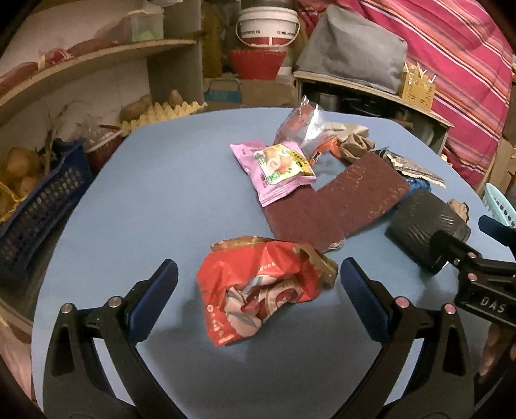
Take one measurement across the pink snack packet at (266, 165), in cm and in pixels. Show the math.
Actual size ≈ 6.2 cm
Edges: (249, 175), (300, 149)
Size in the image = √((300 - 249)² + (175 - 149)²) = 57 px
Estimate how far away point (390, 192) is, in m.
0.158
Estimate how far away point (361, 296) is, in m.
0.080
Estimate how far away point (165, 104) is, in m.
0.672
